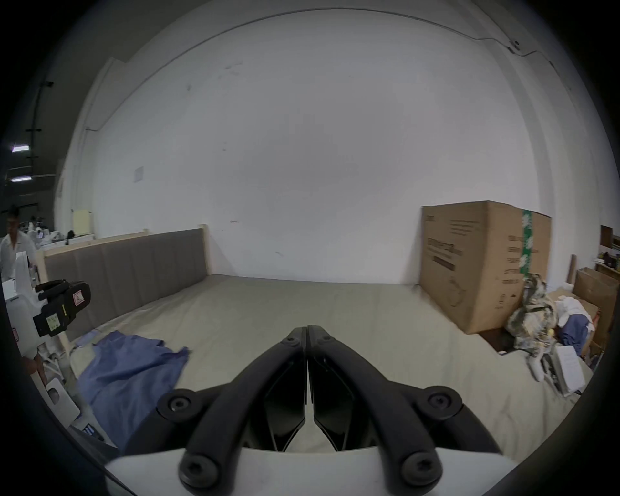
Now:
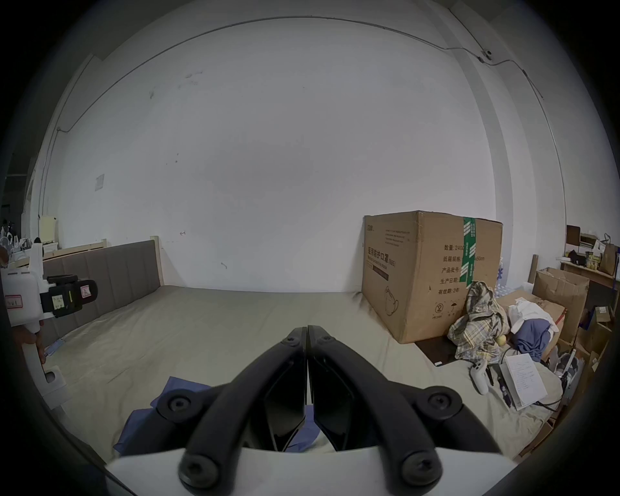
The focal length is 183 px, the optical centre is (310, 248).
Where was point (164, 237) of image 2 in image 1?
[213, 225]
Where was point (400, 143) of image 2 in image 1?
[452, 134]
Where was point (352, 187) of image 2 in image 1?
[411, 177]
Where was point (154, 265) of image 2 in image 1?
[202, 254]
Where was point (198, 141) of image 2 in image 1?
[248, 129]
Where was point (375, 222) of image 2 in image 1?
[436, 213]
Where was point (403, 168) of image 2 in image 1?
[457, 160]
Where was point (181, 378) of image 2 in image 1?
hidden
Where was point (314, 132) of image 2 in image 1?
[369, 121]
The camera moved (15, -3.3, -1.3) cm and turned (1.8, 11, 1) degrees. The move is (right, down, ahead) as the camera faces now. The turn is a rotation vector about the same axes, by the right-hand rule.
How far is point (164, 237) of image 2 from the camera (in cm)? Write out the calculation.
In image 1: (213, 225)
Lens distortion: too large to triangulate
Depth ≈ 110.7 cm
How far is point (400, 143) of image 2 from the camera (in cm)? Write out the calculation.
In image 1: (452, 134)
Lens distortion: too large to triangulate
Depth ≈ 105.4 cm
